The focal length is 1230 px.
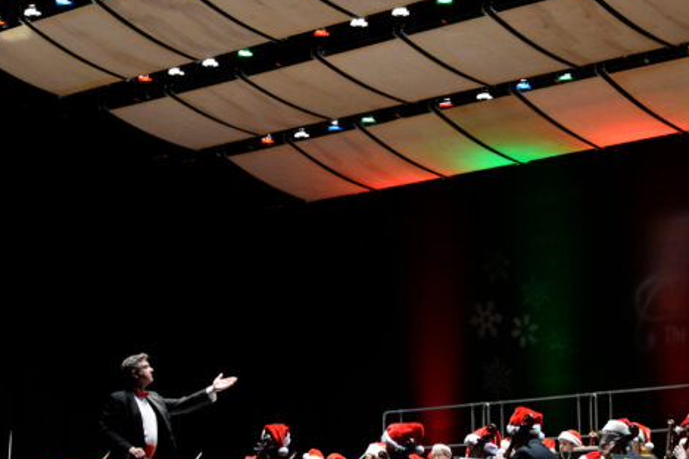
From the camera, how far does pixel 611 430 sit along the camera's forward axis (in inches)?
431

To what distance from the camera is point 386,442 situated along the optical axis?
29.7 ft

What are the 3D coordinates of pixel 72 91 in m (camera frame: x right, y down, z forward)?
(-3.71, -1.88, 16.73)

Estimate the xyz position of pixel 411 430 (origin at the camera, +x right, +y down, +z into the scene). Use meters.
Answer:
(0.49, 1.47, 9.06)

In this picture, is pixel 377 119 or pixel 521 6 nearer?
pixel 521 6

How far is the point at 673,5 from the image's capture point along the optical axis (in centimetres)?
1355

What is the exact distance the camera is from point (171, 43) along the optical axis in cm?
1506

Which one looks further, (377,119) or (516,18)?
(377,119)

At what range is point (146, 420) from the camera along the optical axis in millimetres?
9407

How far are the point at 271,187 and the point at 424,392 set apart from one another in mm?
4112

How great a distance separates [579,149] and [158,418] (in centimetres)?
960

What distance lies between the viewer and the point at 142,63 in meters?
15.6

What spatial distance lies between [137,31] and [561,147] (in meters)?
6.28

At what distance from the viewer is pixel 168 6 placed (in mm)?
14218

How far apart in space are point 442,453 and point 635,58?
5.50m

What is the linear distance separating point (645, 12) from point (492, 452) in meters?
5.12

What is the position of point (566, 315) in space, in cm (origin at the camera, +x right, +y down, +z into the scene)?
(306, 119, 1725)

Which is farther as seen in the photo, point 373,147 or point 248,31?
point 373,147

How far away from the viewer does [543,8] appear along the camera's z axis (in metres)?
13.8

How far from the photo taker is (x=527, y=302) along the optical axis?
17650mm

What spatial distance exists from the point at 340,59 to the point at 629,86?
11.8 feet
